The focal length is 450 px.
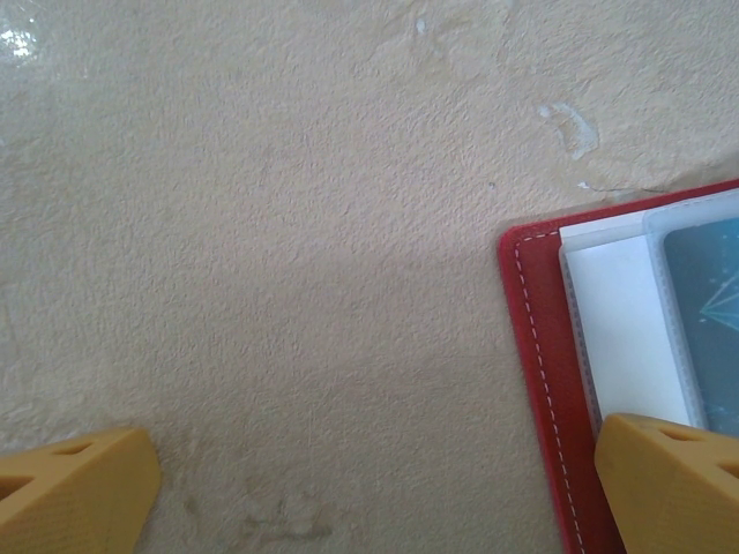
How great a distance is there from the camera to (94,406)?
9.4cm

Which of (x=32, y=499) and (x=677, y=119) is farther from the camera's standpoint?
(x=677, y=119)

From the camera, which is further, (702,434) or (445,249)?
(445,249)

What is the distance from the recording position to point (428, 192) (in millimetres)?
99

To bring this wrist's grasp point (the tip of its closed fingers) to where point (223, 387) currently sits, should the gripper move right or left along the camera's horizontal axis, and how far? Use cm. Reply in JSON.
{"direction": "left", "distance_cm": 3.1}

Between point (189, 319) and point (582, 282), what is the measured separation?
0.09m

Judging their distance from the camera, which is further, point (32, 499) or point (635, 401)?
point (635, 401)

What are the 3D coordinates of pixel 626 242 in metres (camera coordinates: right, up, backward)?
(0.058, 0.007, -0.099)

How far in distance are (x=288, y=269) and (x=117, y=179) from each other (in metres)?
0.04

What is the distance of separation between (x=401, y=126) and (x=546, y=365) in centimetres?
6.0

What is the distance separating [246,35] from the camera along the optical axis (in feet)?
0.32

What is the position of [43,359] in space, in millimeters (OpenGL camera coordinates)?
(-68, -18, -94)

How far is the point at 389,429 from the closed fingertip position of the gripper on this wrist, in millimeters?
5

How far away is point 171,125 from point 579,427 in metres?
0.11

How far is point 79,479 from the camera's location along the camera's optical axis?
0.246ft

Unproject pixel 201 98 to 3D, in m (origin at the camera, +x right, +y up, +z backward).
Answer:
(-0.036, 0.038, -0.097)

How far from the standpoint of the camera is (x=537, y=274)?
9.6 centimetres

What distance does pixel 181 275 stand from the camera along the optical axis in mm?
96

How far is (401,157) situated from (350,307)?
0.04 m

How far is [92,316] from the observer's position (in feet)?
0.31

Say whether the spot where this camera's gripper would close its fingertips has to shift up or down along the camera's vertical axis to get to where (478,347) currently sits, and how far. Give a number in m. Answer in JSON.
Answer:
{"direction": "up", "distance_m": 0.018}

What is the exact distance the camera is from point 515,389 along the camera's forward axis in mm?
98

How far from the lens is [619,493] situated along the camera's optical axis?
83mm

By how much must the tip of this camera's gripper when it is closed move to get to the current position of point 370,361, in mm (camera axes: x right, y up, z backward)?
(0, 15, -3)

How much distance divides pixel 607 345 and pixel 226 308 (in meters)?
0.08
